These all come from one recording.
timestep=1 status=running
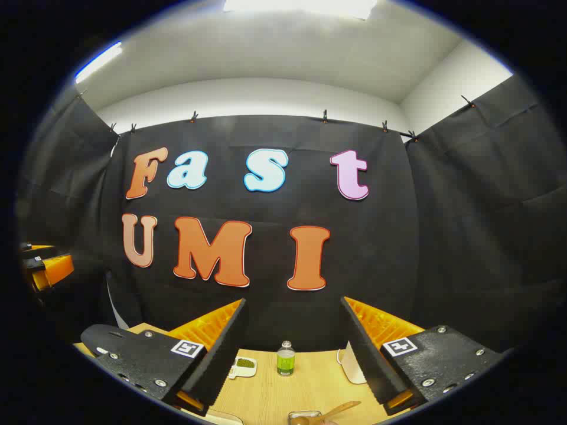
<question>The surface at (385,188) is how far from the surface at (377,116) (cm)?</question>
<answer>145.3 cm</answer>
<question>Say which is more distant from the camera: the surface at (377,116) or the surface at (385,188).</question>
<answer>The surface at (377,116)</answer>
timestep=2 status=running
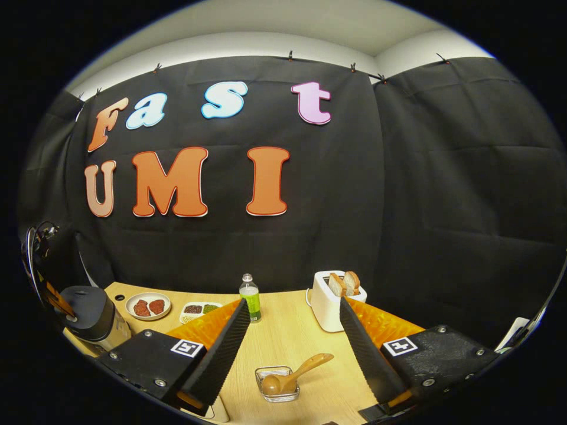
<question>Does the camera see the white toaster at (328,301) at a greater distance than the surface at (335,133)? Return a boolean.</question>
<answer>False</answer>
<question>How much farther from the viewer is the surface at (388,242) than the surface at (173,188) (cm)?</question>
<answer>14.1 cm</answer>
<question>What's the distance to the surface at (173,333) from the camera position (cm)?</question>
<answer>7.7 cm</answer>
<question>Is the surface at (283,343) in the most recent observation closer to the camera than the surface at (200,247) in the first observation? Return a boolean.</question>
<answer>True</answer>
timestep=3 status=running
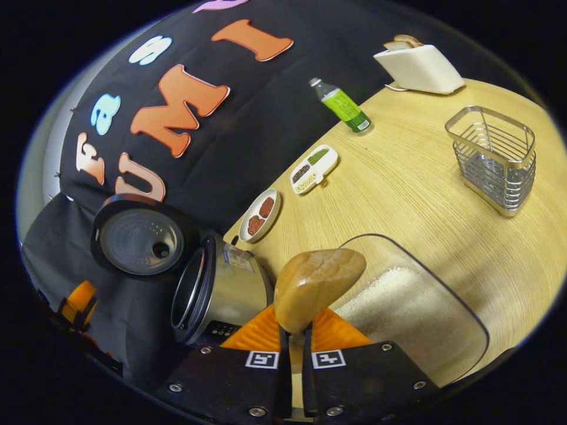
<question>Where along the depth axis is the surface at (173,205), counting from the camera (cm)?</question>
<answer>80.4 cm</answer>
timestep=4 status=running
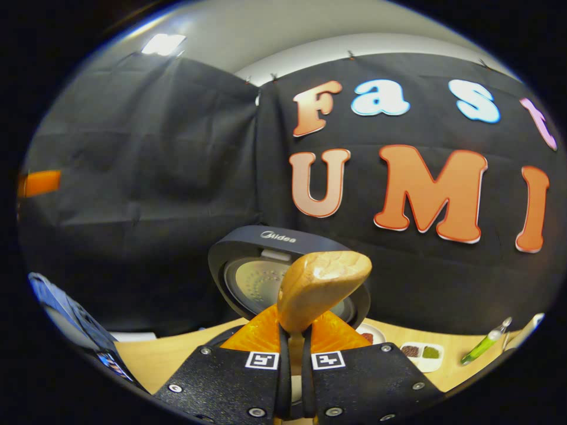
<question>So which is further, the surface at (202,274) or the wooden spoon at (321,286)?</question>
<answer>The surface at (202,274)</answer>
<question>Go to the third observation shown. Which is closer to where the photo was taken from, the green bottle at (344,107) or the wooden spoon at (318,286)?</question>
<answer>The wooden spoon</answer>
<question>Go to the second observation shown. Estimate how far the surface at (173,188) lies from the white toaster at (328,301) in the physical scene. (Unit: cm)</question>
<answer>70.9 cm</answer>
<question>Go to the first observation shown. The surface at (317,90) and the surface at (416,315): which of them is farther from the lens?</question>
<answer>The surface at (317,90)</answer>
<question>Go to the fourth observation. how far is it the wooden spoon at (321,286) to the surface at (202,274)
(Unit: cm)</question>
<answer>98.9 cm</answer>
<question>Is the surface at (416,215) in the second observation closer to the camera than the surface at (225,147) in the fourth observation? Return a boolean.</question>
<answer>True</answer>
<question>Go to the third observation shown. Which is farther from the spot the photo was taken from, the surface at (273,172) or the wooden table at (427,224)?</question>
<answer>The surface at (273,172)</answer>
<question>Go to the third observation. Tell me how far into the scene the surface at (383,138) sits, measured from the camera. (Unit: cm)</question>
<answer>34.6 cm</answer>
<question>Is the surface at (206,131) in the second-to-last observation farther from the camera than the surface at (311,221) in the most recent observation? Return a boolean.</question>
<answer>False</answer>
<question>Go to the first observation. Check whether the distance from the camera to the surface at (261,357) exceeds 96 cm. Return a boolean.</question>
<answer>False</answer>
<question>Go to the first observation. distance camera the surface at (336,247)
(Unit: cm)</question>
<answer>75.7 cm</answer>
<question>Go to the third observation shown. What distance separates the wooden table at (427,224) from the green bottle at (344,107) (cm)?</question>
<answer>33.1 cm</answer>
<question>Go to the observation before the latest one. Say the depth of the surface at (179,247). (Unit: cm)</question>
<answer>36.6 cm</answer>
